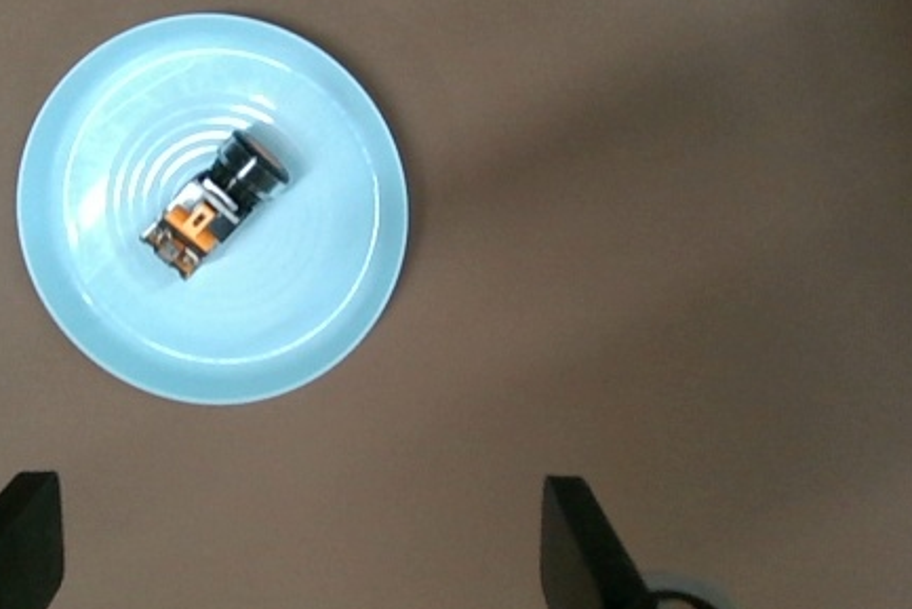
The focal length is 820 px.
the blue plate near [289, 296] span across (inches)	7
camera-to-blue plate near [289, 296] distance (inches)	16
